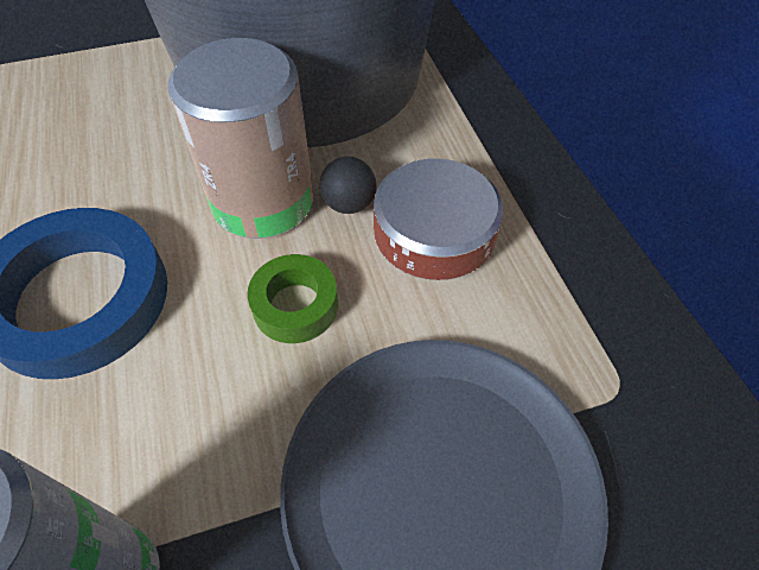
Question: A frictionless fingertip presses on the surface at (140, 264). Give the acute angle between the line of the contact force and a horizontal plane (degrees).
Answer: 90

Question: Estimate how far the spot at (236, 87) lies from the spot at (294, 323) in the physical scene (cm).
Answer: 13.8

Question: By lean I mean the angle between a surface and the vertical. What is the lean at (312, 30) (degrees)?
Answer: 4

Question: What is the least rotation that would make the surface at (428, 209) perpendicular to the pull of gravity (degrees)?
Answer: 0

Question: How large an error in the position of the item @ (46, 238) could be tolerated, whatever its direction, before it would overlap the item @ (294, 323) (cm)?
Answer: 5.8

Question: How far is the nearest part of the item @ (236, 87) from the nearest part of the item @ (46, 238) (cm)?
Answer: 4.5

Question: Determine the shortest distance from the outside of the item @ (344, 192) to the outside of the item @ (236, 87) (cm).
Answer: 0.6

